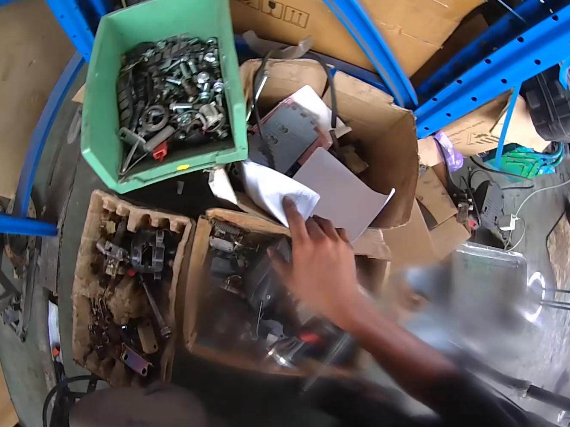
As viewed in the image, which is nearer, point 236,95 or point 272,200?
point 236,95

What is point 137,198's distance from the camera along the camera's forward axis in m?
0.52

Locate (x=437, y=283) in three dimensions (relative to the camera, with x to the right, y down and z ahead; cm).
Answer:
(42.4, 19.5, 62.5)

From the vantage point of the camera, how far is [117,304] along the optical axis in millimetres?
411

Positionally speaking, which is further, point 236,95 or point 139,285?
point 139,285

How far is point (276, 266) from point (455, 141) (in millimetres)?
553

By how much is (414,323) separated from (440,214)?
1.092 feet

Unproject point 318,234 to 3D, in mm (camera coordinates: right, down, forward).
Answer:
(45, 28, 346)

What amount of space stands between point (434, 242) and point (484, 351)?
56.4 centimetres

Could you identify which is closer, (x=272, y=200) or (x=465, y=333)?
(x=272, y=200)

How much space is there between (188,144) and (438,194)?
1.678ft

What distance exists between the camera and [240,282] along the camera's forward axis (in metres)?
0.51

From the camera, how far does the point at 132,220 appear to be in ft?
1.44

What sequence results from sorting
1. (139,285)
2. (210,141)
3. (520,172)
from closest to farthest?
(210,141) → (139,285) → (520,172)

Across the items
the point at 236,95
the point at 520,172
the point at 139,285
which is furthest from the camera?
the point at 520,172

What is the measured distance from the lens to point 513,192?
0.71 m

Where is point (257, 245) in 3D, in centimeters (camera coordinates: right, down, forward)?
(-6.0, 6.8, 55.4)

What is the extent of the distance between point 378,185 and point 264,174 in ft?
0.86

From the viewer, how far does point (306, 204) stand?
380mm

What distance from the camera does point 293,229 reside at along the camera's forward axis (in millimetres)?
336

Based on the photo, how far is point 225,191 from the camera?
35.5 cm

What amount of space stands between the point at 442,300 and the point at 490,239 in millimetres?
265

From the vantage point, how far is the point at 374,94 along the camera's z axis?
0.41 m
